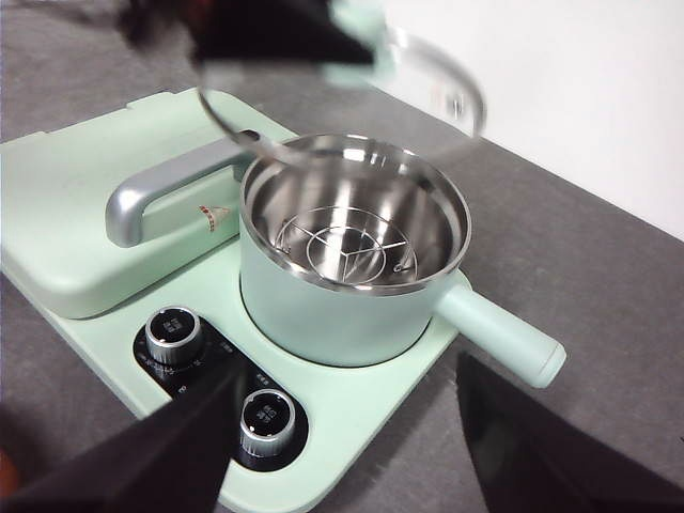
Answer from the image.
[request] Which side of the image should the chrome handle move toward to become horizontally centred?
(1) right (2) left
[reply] (1) right
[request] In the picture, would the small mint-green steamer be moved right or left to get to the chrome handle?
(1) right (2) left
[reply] (2) left
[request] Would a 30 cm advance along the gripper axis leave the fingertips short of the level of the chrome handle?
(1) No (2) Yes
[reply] (1) No
